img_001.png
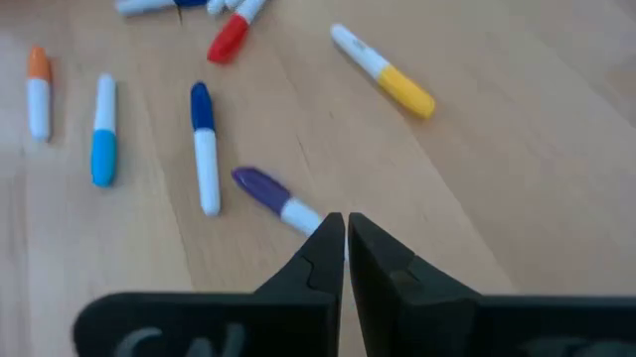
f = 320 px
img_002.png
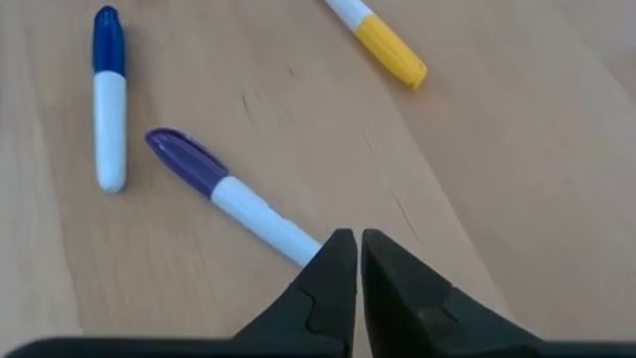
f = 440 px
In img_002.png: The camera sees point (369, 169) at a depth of 17.5 cm.
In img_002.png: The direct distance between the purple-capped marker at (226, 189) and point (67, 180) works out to 6.9 cm.
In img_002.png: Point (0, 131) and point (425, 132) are 17.9 cm apart.
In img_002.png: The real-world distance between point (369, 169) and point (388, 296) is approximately 9.7 cm.
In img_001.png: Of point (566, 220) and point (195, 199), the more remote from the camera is point (195, 199).
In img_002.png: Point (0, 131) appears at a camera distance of 18.5 cm.
